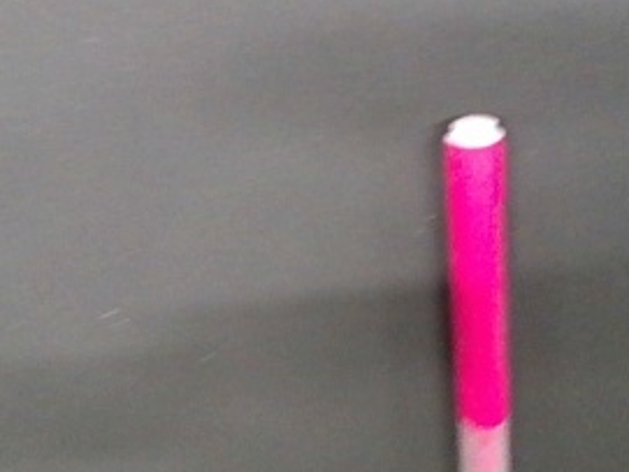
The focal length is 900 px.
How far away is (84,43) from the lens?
0.245 meters

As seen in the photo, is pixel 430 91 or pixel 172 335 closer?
pixel 430 91

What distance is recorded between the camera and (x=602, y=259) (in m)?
0.275

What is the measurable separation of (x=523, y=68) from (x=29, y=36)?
0.452 feet

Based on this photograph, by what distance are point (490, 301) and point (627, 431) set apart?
0.243 ft

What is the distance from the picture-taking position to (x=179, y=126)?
10.02 inches

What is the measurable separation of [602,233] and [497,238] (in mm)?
36

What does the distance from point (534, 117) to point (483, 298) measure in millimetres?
54

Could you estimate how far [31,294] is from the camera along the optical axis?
0.270 metres

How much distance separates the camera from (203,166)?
0.259 meters

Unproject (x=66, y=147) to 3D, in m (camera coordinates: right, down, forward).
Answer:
(-0.071, -0.025, 0.255)

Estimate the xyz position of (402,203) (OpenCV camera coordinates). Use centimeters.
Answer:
(2.6, -1.0, 26.6)

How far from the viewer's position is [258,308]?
0.275 m

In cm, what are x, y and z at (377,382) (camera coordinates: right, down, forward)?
(2.0, 4.6, 28.6)

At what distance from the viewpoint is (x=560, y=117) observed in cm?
25.9

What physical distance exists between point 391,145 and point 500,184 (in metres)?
0.033

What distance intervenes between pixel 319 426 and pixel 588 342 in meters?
0.089

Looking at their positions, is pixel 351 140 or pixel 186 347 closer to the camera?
pixel 351 140

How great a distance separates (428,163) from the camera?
0.859ft

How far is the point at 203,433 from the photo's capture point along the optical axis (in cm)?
29.0
